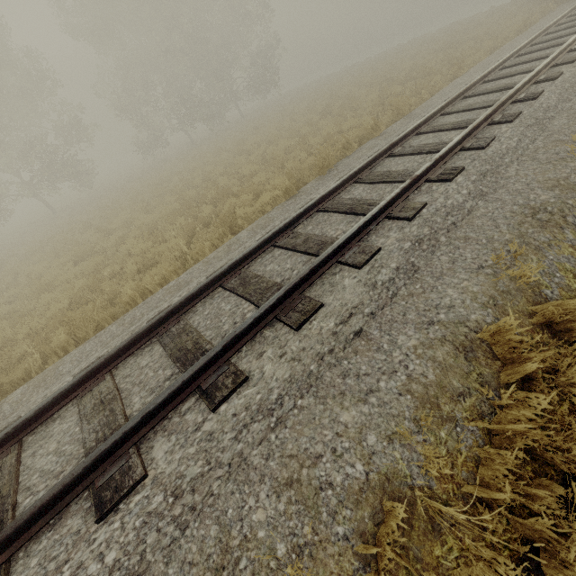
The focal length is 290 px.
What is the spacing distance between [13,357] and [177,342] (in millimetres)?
5018

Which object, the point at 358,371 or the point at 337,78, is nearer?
the point at 358,371

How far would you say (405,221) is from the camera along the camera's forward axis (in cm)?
430

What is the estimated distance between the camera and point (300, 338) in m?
3.25

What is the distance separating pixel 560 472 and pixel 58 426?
203 inches

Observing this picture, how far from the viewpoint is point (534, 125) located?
17.6 ft

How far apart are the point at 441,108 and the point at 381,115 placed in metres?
4.18

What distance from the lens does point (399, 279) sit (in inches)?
141

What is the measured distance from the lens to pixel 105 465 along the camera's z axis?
279 centimetres

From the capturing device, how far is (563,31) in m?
9.74

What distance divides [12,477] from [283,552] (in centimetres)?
321

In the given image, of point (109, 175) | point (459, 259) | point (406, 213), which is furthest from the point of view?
point (109, 175)

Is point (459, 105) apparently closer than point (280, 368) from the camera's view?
No

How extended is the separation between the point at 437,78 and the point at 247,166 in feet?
28.7

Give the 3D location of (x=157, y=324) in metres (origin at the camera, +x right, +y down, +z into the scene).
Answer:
(-1.97, 0.55, 4.34)

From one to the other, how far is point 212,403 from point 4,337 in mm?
8274

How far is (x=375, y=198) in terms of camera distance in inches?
207

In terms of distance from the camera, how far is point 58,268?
1010 centimetres

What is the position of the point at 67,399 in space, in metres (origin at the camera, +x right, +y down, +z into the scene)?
(-2.94, 1.48, 3.83)

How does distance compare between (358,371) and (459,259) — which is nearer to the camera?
(358,371)

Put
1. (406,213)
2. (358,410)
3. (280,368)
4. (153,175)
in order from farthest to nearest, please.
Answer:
(153,175), (406,213), (280,368), (358,410)

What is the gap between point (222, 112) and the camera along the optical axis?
30547 millimetres

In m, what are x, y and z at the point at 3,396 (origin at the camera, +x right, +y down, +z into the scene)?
(-5.64, 2.15, 5.70)
